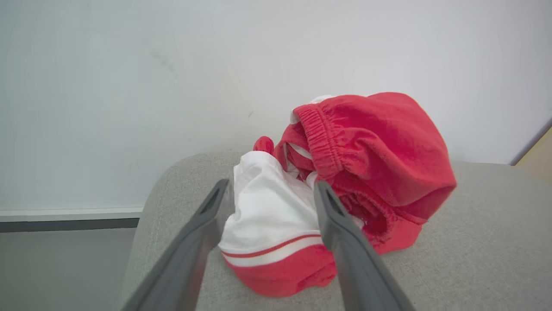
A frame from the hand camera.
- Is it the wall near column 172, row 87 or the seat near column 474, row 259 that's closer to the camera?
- The seat, I think.
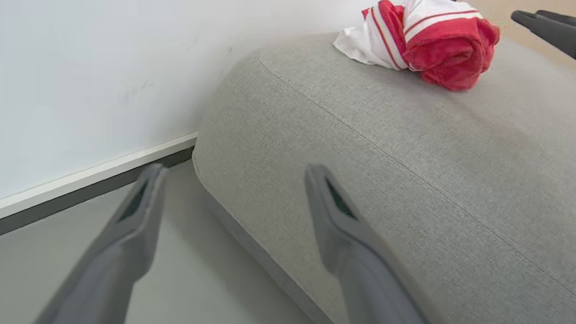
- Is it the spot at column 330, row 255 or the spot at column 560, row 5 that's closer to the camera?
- The spot at column 330, row 255, I think.
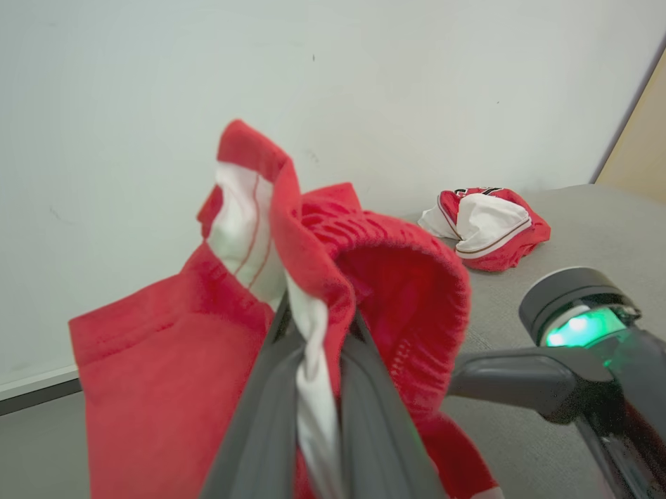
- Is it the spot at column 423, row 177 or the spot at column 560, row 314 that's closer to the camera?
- The spot at column 560, row 314, I think.
